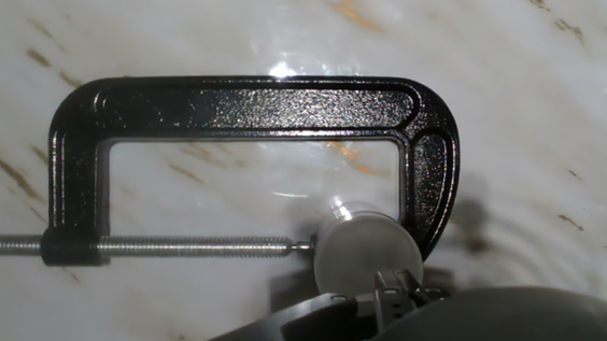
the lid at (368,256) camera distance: 29.4 centimeters.
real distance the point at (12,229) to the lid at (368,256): 26.7 centimeters.
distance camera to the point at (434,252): 37.0 centimeters.
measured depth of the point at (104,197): 36.4 centimeters.
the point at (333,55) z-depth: 36.5 centimeters.
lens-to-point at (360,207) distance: 36.8 centimeters.
